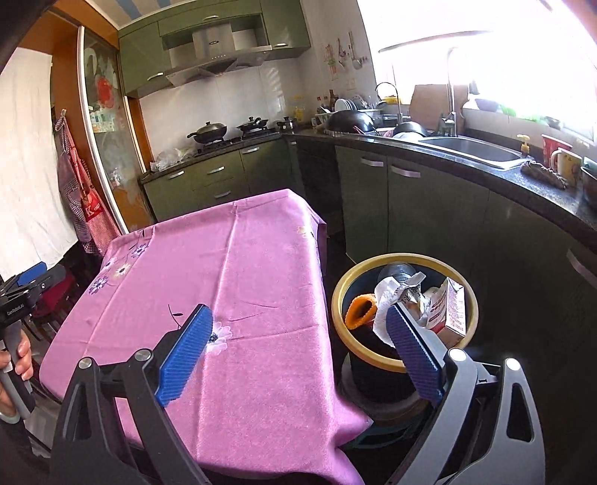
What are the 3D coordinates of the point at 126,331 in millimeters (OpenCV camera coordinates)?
(-275, 137, 277)

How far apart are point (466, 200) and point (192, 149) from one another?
2.193 m

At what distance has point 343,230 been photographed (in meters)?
1.320

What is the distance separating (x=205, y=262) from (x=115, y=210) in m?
1.174

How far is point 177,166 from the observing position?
1.592 meters

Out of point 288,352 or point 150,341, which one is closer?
point 288,352

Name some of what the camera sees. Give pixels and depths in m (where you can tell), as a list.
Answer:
- dark bottle (396, 271)
- pink cloth (224, 269): 0.376 m

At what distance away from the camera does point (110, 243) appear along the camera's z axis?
571 mm

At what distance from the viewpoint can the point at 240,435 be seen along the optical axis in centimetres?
15.1

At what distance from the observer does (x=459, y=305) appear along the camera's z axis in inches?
10.16

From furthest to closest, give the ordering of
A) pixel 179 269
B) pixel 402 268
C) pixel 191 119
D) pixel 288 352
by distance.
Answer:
pixel 191 119 > pixel 179 269 > pixel 402 268 > pixel 288 352

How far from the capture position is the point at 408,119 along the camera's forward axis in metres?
1.010

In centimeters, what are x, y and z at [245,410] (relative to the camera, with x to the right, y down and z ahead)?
(-4.8, 15.6, 17.3)

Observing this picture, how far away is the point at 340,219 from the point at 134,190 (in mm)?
1541

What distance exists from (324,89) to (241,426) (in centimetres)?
224.8

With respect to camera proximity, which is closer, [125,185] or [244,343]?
[244,343]

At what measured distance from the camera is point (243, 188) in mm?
1852

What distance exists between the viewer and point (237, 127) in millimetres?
1850
